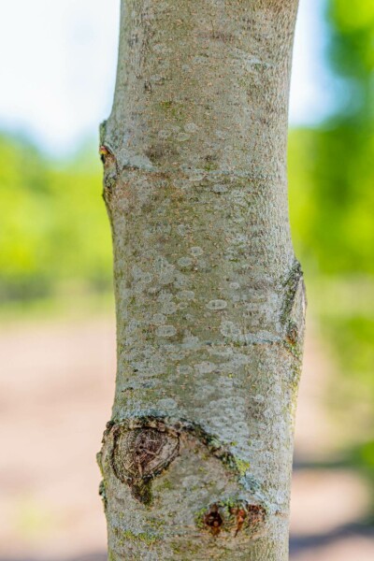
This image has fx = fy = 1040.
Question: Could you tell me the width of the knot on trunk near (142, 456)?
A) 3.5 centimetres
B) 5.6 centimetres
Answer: A

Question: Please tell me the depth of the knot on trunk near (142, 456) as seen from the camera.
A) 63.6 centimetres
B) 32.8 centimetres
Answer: A

